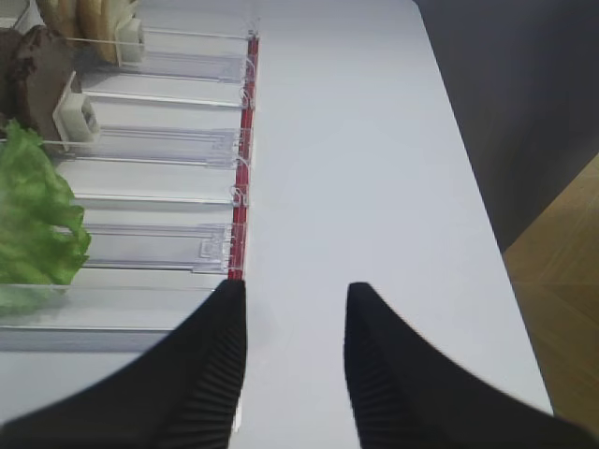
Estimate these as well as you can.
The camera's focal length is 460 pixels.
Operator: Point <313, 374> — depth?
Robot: 28.5 cm
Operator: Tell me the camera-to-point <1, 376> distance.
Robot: 26.8 cm
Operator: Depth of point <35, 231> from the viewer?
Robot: 26.5 cm
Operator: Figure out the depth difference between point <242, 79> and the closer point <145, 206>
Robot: 10.7 cm
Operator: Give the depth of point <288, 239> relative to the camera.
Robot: 34.5 cm
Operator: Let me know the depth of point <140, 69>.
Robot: 45.0 cm
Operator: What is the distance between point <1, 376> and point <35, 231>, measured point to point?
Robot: 8.8 cm
